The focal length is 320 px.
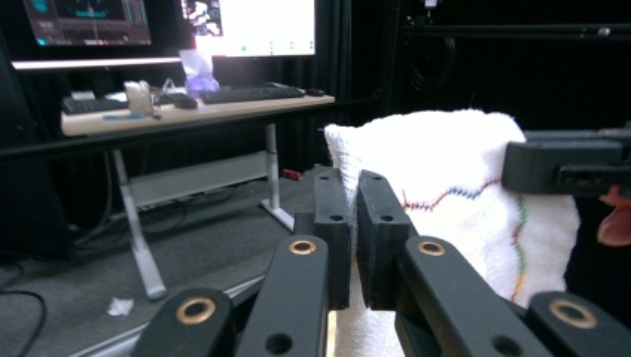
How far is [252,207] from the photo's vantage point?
200.6 cm

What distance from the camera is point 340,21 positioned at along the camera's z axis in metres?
2.103

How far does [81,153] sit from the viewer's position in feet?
2.737

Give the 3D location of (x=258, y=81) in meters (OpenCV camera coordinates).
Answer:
(-0.330, -0.560, 1.848)

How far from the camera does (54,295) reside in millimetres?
1328

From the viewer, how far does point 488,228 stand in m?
0.137

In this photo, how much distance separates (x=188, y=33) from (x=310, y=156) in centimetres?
137.4

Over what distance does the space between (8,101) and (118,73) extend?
0.387 meters

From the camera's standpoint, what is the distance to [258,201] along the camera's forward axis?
2.086 metres

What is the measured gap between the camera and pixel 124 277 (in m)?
1.429

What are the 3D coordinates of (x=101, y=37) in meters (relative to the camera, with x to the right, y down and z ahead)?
(-0.823, -0.543, 1.232)

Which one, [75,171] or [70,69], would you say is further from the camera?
[75,171]

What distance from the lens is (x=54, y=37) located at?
3.763ft

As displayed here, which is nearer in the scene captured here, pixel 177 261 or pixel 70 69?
pixel 70 69

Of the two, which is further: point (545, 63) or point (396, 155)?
point (545, 63)

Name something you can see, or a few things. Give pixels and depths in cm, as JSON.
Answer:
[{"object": "desk", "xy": [185, 112], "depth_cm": 115.7}, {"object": "keyboard", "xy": [249, 92], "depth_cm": 143.8}, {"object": "cloth", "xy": [447, 194], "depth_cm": 12.7}]

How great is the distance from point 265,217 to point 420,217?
1821 mm

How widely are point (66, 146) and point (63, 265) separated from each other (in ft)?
3.259
